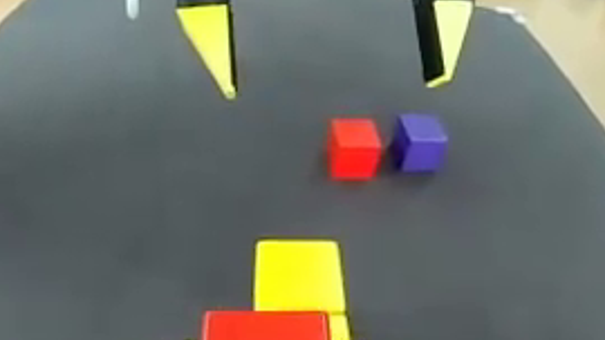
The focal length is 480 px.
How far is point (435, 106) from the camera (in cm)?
40.1
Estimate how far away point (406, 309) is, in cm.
25.3
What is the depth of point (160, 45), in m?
0.444
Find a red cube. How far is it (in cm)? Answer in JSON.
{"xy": [355, 148], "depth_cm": 31.2}
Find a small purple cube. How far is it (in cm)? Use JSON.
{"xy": [420, 139], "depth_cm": 32.2}
